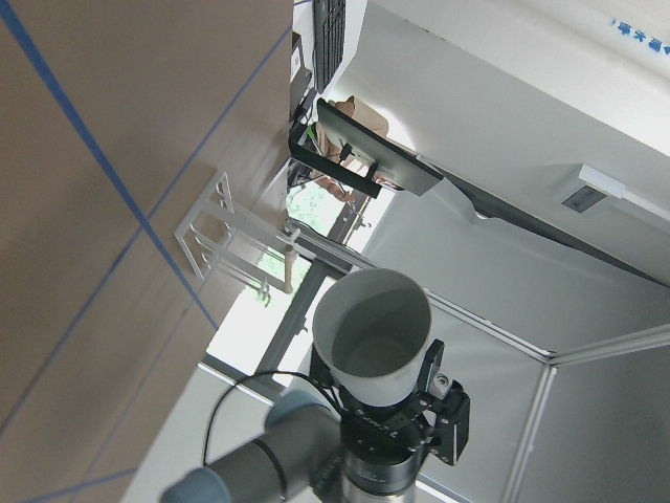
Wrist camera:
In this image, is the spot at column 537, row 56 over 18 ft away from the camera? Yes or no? No.
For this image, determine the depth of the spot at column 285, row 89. 3.0 ft.
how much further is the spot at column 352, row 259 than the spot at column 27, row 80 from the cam 3.7 ft.
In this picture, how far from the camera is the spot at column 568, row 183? 8.9 ft.
